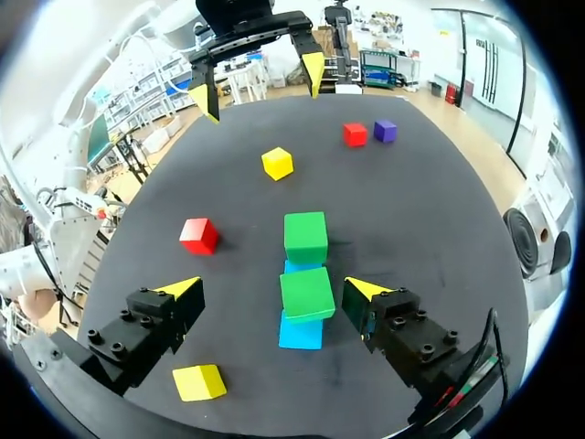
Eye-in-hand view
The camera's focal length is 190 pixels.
* **point 122,133 z distance from camera:** 919 millimetres
* **camera-to-single purple cube at 384,131 distance:** 274 millimetres
* **farthest of point 142,124 and point 250,334:** point 142,124
* **point 189,272 distance to camera:** 196 millimetres
